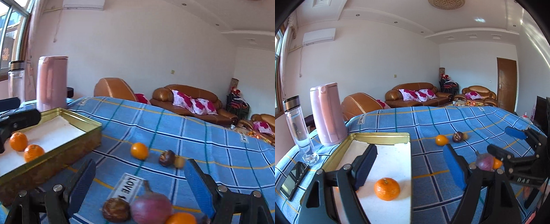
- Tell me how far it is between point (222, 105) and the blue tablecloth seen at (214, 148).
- 3.72 meters
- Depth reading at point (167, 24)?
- 2.51 meters
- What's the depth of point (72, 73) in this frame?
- 2.26 meters
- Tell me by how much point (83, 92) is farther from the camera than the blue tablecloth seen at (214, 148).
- 2.10 meters
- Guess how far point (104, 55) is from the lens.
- 2.35 meters
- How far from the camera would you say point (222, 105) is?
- 3.32 meters
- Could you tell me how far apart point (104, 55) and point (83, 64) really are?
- 0.43 meters
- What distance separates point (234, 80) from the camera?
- 3.57 meters
